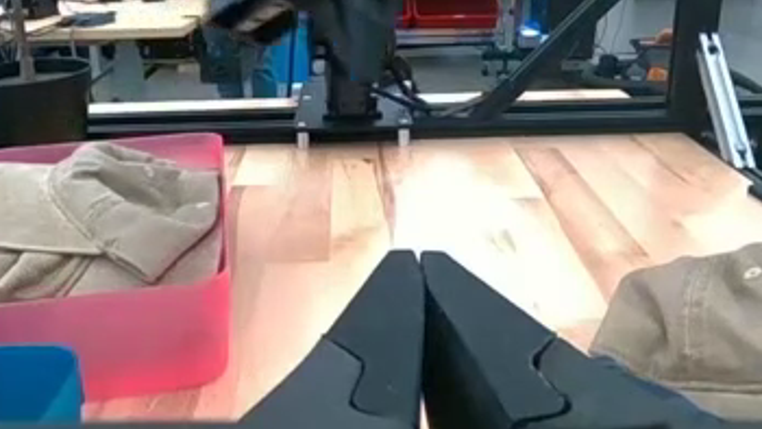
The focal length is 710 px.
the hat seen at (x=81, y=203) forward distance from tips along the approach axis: 28.1cm.
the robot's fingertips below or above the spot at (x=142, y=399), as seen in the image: Above.
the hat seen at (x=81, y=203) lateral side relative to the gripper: Left.
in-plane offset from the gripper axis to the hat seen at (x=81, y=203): Left 17.1cm; down 10.5cm.
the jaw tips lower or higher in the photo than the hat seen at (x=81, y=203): Lower.
